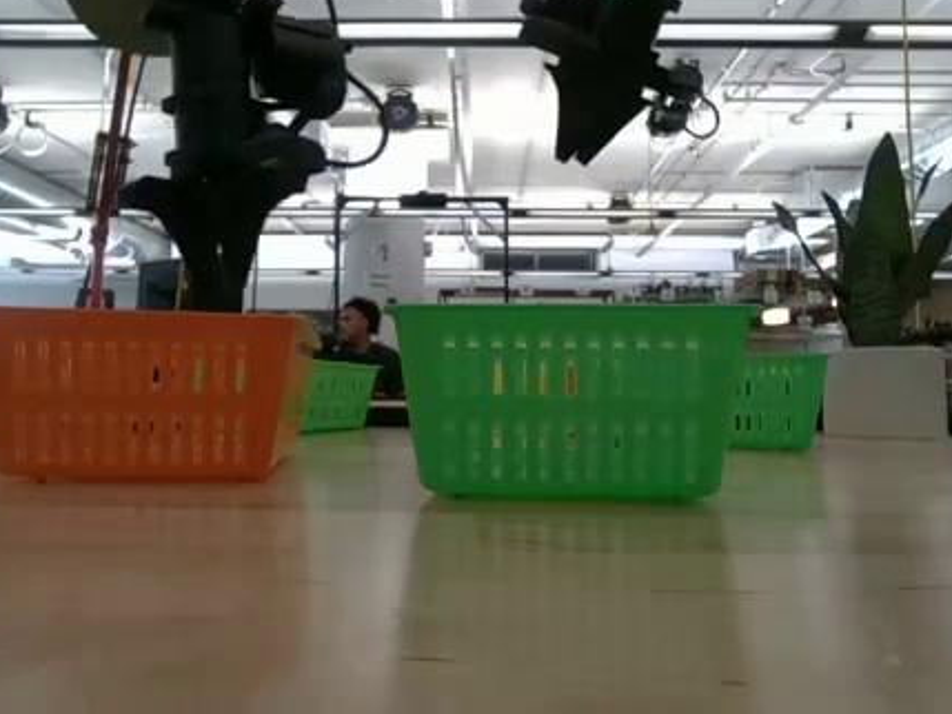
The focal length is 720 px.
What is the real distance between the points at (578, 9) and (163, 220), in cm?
35.8
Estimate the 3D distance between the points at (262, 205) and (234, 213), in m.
0.027
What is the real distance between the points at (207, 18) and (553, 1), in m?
0.264
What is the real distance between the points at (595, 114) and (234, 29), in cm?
28.3
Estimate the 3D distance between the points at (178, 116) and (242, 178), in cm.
7.8
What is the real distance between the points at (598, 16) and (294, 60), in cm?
23.9
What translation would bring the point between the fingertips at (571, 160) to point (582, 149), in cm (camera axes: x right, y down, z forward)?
1.1, -1.1, 0.7
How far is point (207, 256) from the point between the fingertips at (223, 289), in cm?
3.4
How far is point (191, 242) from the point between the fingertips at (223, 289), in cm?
4.4
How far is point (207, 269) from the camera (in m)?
0.558
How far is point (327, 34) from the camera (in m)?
0.610
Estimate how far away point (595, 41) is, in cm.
51.0
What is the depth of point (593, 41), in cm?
50.7
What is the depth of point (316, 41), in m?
0.589
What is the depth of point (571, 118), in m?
0.580
